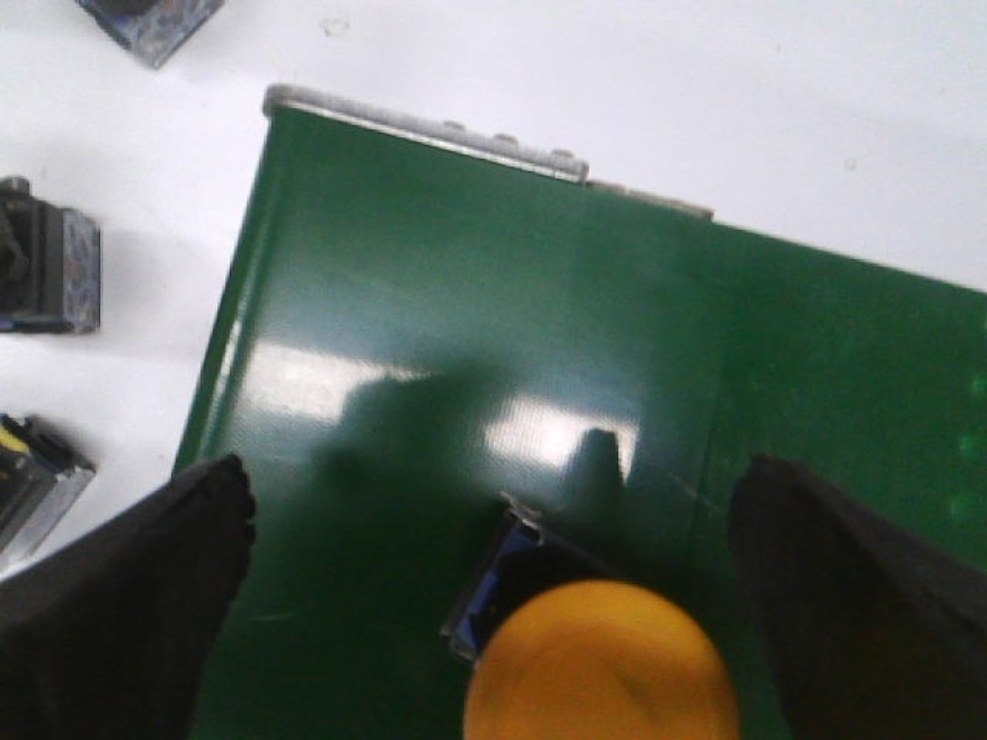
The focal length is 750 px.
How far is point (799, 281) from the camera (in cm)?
18.8
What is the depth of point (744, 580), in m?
0.110
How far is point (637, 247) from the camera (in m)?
0.187
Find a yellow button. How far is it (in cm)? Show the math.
Position in the image: (597, 659)
Opposite edges: (480, 660), (720, 660)
Size in pixels = 720 − 480 = 240 px
Real size ≈ 3.6 cm
Distance = focal length × real size / size in pixels = 750 × 3.6 / 240 = 11.2 cm
